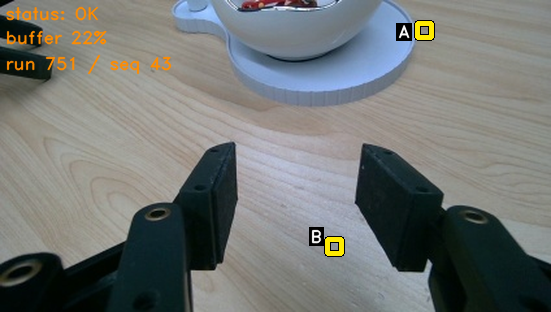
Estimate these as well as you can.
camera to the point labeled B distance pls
Roughly 15.8 centimetres
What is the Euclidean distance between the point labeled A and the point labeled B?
Roughly 22.7 centimetres
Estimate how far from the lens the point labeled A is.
Roughly 26.5 centimetres
